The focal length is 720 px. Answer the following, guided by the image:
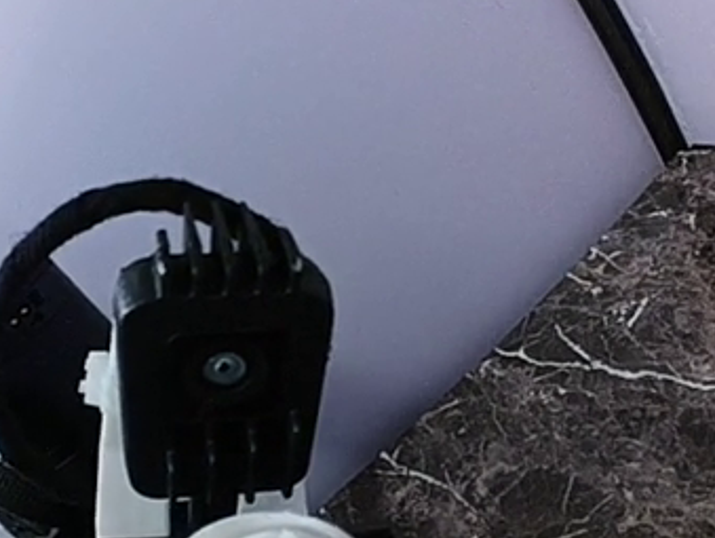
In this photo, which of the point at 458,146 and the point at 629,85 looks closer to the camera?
the point at 458,146

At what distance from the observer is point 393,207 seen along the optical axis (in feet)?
2.403

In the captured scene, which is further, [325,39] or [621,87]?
[621,87]

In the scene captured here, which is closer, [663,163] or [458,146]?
[458,146]

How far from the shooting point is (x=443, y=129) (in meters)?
0.742

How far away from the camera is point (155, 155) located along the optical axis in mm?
634

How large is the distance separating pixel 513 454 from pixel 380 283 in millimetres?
225

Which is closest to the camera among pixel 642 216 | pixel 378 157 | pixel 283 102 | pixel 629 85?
pixel 283 102

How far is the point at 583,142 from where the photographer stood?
0.816m

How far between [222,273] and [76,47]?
0.561 metres

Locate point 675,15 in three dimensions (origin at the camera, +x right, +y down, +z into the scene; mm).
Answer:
(361, -279, 725)

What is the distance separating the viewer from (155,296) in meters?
0.111

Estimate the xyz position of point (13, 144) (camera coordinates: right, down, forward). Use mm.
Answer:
(-301, -112, 582)

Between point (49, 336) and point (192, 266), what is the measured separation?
110 mm

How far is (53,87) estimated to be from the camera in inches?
23.15

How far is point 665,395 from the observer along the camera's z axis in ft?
1.828

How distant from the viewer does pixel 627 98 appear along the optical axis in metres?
0.839

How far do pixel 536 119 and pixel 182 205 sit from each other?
715mm

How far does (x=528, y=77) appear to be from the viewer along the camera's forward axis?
775 millimetres

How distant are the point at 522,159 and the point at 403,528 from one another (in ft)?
1.353

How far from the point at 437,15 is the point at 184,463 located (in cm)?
67.3

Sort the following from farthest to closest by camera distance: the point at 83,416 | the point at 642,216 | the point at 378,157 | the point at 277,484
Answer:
the point at 642,216, the point at 378,157, the point at 83,416, the point at 277,484

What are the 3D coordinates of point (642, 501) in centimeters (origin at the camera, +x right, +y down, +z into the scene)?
(21.4, 16.8, 49.0)
